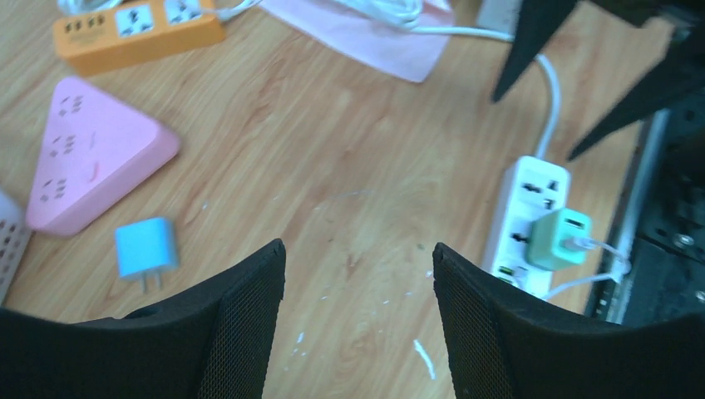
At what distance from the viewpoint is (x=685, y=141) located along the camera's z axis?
34.8cm

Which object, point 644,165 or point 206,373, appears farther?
point 644,165

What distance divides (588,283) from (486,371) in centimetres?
30.4

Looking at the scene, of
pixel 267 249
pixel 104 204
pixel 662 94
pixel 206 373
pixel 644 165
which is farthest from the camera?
pixel 644 165

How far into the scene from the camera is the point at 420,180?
1.160 ft

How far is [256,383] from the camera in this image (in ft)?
0.368

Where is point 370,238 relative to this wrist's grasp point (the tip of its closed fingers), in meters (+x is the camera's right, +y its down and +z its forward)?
(0.011, 0.014, 0.184)

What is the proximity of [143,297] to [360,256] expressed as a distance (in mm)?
192

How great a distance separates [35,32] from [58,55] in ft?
0.283

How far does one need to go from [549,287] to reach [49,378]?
35.7 centimetres

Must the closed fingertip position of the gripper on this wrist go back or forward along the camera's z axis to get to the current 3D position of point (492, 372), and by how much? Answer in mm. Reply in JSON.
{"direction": "back", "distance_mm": 67}

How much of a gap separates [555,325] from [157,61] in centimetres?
44.5

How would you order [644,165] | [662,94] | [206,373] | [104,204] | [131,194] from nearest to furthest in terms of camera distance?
[206,373], [662,94], [104,204], [131,194], [644,165]

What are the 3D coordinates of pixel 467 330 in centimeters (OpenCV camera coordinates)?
(3.0, 3.5, 10.0)

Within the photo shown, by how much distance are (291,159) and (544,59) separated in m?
0.304

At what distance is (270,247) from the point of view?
13.5 cm

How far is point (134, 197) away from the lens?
0.337m

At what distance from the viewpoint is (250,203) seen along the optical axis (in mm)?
340

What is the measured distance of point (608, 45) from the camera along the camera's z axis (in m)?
0.417

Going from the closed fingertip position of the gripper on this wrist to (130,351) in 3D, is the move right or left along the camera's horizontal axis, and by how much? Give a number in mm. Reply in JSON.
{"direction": "left", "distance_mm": 32}

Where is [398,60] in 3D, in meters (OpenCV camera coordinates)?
(0.044, -0.158, 0.395)

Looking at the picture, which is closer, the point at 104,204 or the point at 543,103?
the point at 104,204

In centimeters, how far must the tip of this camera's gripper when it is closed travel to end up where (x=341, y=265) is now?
18.0

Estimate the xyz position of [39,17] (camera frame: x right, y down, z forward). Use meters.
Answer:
(-0.356, -0.207, 0.397)

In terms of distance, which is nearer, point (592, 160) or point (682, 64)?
point (682, 64)

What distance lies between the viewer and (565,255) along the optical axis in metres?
0.257

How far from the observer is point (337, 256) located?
0.327 meters
